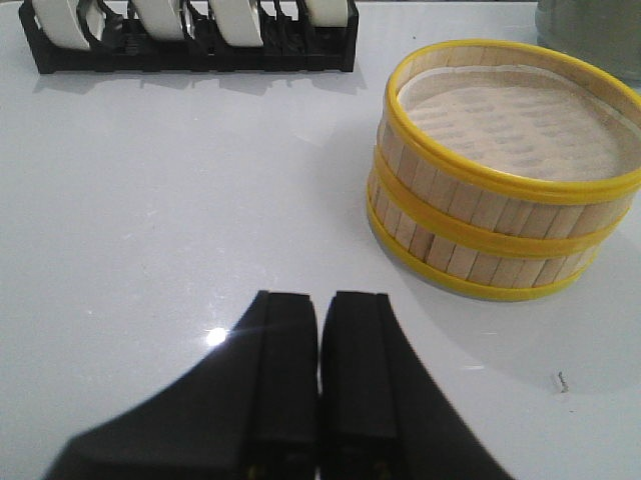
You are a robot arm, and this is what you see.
Would you say the spot at pixel (x=521, y=200) sits under 71 cm away from the camera?
[a] No
[b] Yes
=> [b] Yes
Would you say the spot at pixel (x=293, y=328) sits under 4 cm away from the camera?
[a] Yes
[b] No
=> [b] No
Would you say the spot at pixel (x=132, y=81) sits under 110 cm away from the camera?
[a] No
[b] Yes
=> [b] Yes
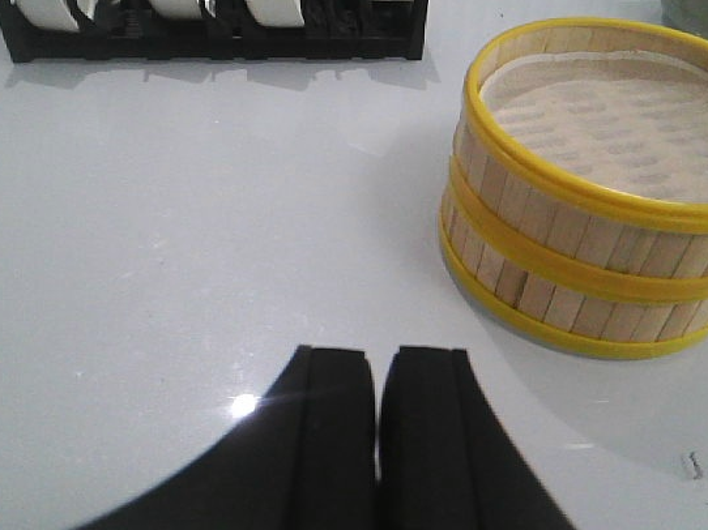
Would you say the spot at pixel (x=115, y=158) sits under 30 cm away from the camera?
[a] Yes
[b] No
=> [b] No
Would you say the spot at pixel (x=387, y=291) sits under 18 cm away from the camera?
[a] Yes
[b] No
=> [b] No
Would you say the spot at pixel (x=614, y=397) sits under 90 cm away from the camera?
[a] Yes
[b] No
=> [a] Yes
